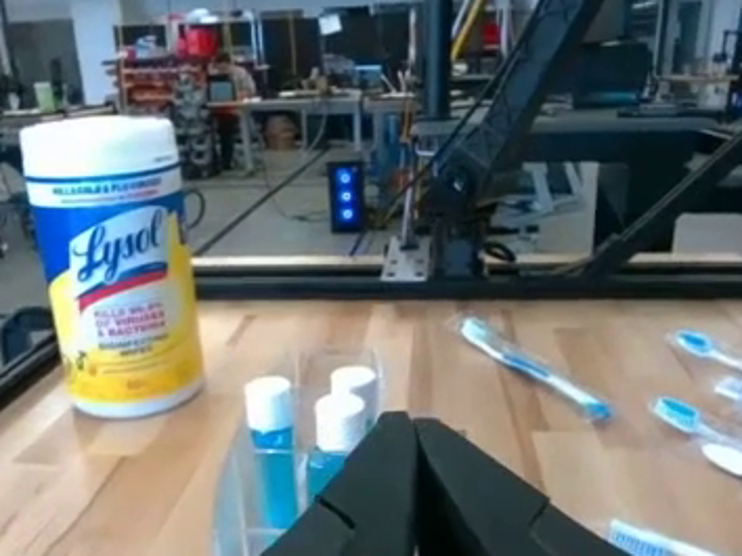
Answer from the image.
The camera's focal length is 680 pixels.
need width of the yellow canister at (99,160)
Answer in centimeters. 10.4 cm
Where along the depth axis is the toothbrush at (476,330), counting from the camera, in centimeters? 62.9 cm
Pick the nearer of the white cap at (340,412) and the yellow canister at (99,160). the white cap
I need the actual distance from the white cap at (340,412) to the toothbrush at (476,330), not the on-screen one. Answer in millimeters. 341 mm
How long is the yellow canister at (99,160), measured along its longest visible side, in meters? 0.216 m
